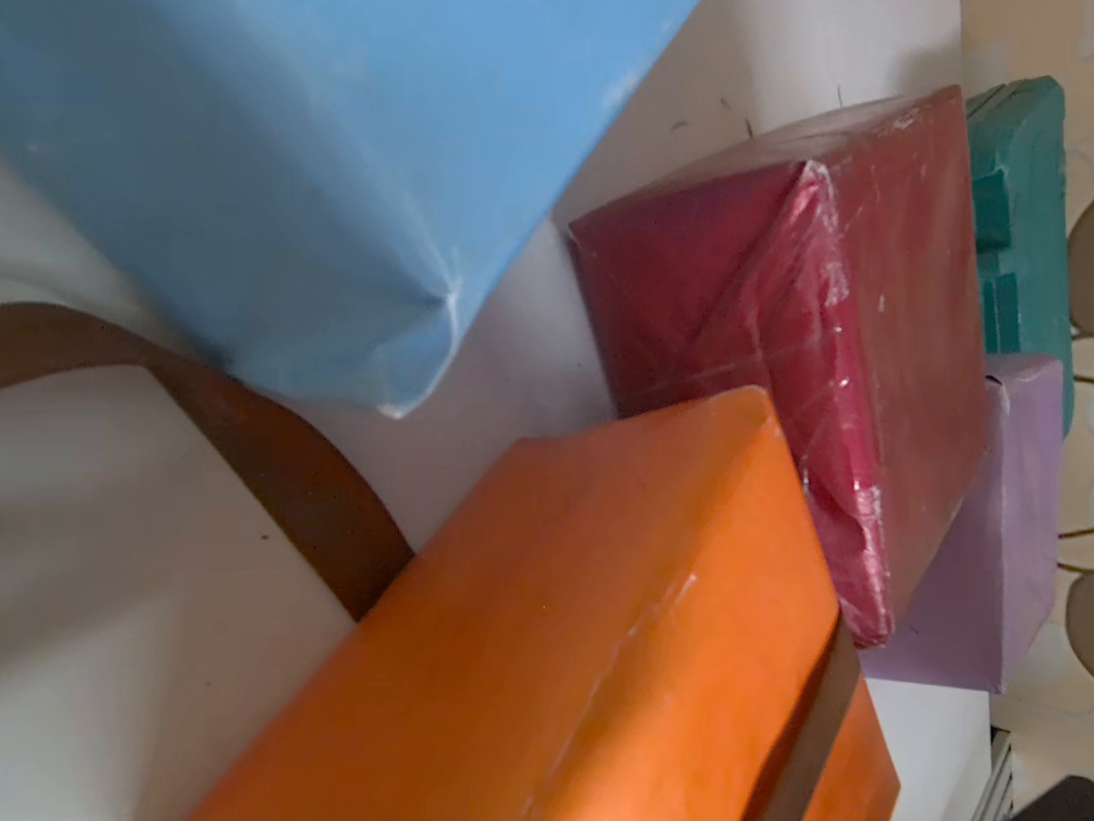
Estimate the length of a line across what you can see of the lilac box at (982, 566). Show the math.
Real size ≈ 16.8 cm
Endpoints: (933, 683), (1062, 380)
Size in the image = √((1062 - 933)² + (683 - 380)²) = 329 px
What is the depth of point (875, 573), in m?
0.196
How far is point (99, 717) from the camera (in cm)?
12.6
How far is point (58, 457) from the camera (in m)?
0.120
